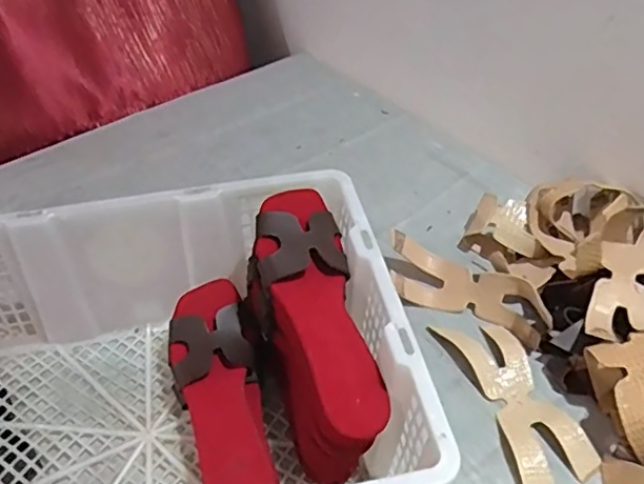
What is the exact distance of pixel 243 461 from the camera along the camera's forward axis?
1.747ft

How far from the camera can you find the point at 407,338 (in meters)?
0.480

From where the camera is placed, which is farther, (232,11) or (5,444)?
(232,11)

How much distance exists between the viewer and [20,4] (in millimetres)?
893

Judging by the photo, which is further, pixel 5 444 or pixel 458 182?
pixel 458 182

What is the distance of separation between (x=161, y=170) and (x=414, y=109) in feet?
1.325

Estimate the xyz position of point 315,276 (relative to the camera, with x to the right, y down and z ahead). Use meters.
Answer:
(-0.006, 0.031, 0.553)

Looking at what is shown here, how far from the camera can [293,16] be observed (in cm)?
112.2

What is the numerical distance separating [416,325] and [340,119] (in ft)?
1.350

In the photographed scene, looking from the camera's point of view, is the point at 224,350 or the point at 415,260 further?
the point at 415,260

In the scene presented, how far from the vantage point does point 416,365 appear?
463 mm

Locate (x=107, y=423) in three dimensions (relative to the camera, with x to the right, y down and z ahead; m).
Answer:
(-0.212, 0.180, 0.606)

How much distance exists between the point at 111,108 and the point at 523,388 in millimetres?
767

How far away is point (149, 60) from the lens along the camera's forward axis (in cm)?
102.3

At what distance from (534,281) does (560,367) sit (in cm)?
12.4

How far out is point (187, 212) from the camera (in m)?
0.618

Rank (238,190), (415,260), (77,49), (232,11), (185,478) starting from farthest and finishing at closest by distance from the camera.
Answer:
(232,11), (77,49), (415,260), (238,190), (185,478)

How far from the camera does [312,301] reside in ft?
1.770

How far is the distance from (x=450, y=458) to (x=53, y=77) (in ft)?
2.793

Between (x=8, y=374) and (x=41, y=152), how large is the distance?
1.332 ft

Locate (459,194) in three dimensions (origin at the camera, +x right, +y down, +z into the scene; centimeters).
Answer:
(18.6, -6.5, 82.9)

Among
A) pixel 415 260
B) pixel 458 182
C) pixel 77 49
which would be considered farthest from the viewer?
pixel 77 49

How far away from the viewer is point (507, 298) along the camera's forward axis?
70.2 cm
